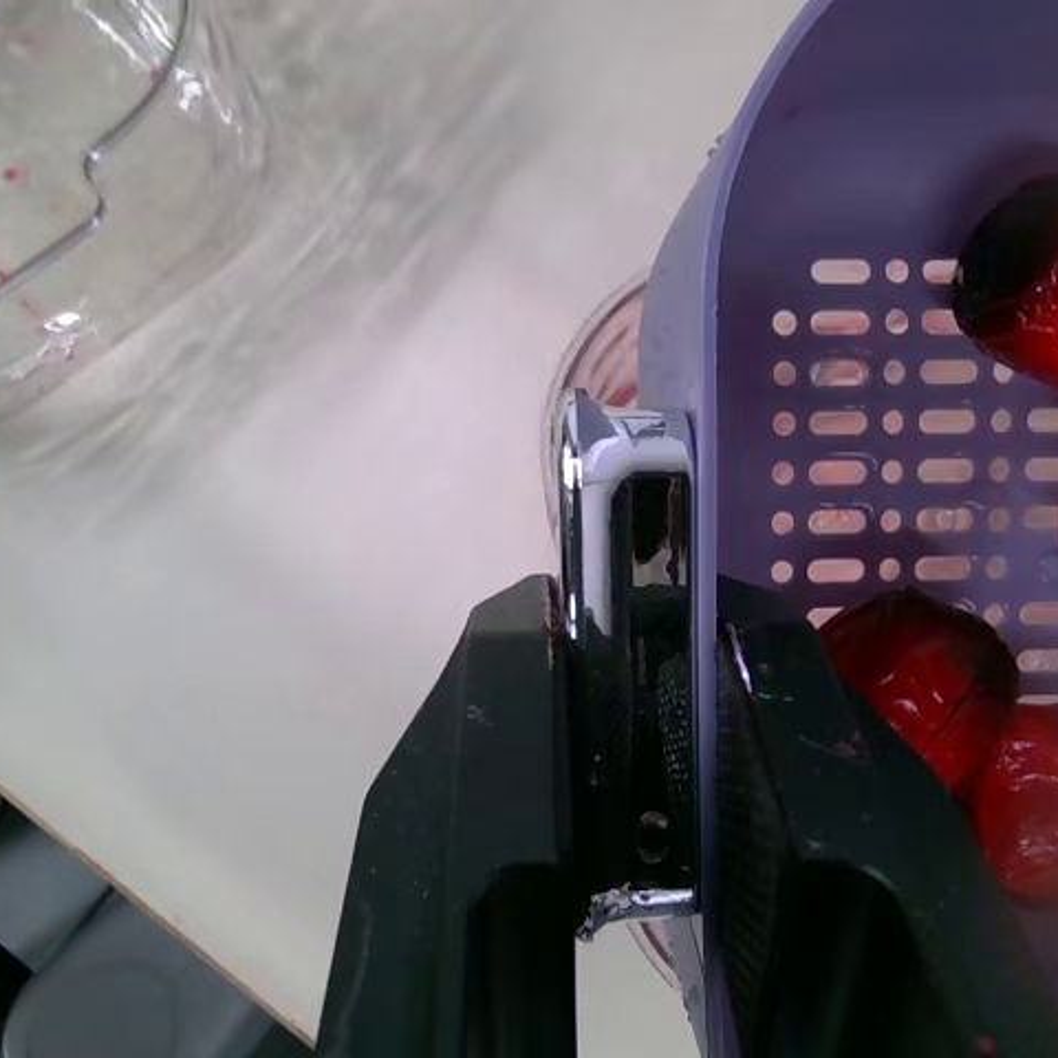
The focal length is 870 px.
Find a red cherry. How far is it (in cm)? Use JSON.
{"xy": [922, 660], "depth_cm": 11.8}
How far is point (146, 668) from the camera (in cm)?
24.3
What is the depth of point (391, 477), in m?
0.24
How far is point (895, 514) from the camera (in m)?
0.13
